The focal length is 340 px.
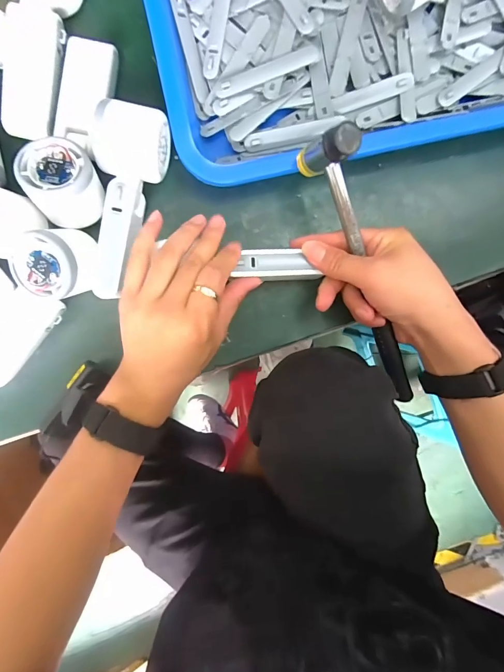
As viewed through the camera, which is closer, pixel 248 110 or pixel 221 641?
pixel 221 641

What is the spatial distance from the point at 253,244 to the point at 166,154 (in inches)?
4.55

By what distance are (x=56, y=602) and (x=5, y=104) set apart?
0.410m

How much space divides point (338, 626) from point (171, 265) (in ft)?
0.982

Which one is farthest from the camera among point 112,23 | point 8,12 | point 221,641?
point 112,23

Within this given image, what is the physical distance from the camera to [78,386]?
0.292m

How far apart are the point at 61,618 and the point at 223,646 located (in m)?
0.125

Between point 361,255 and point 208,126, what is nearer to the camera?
point 361,255

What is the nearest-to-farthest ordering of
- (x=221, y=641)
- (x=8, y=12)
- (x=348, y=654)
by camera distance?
(x=348, y=654), (x=221, y=641), (x=8, y=12)

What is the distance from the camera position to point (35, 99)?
0.303 m

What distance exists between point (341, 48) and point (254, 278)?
0.229 metres

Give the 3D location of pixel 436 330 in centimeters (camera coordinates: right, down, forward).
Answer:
(14.1, -0.4, 25.5)

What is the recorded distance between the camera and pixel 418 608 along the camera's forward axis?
0.262 m

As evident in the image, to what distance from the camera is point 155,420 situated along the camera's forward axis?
0.287m

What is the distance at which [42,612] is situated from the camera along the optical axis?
0.238m

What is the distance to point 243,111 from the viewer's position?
0.309 metres

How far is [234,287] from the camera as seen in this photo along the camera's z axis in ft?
0.954

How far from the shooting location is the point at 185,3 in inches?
11.86

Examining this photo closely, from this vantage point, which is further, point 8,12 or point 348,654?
point 8,12

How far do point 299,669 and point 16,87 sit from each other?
1.668ft

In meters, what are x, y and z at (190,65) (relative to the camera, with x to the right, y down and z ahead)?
(-0.057, -0.248, 0.308)

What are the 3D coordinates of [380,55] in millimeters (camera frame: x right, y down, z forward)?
(119, -260, 311)

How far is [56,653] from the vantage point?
255 millimetres
